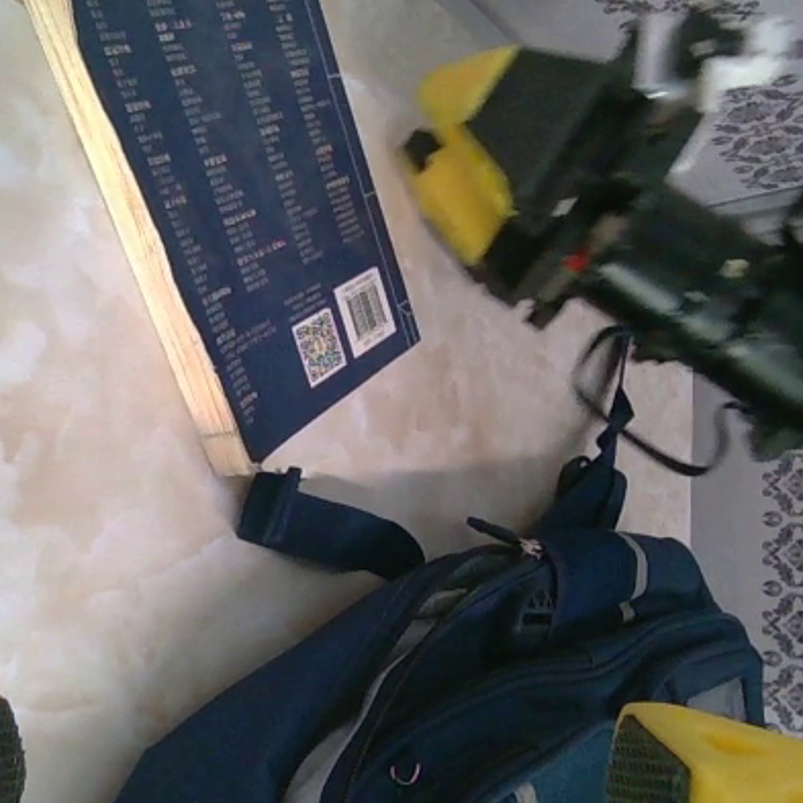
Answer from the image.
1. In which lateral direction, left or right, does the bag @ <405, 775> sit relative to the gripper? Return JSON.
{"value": "right"}
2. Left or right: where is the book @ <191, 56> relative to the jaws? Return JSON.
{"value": "left"}
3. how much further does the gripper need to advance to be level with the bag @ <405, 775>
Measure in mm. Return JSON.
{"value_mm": 123}
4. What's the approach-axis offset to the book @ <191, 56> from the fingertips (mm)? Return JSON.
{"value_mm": 226}
